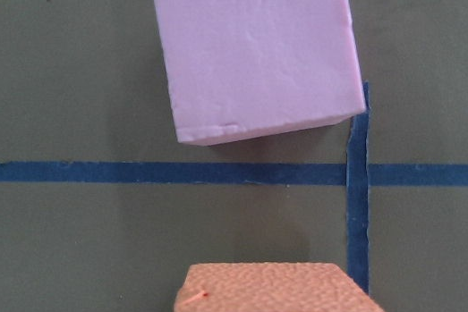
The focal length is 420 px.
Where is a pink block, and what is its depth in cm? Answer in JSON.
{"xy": [254, 16], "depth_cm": 12.9}
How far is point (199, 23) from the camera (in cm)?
13.0
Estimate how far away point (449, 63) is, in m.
0.18
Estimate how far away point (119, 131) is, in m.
0.19
